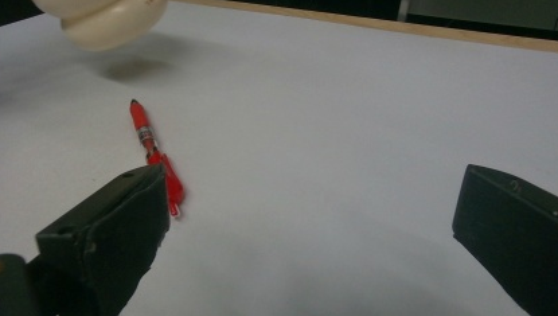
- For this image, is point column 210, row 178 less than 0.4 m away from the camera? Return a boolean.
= true
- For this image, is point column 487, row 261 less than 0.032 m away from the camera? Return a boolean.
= false
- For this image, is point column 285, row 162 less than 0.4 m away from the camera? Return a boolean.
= true
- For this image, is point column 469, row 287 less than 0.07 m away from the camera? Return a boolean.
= false
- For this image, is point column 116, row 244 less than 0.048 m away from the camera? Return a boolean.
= false
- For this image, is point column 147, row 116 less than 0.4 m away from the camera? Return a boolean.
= true
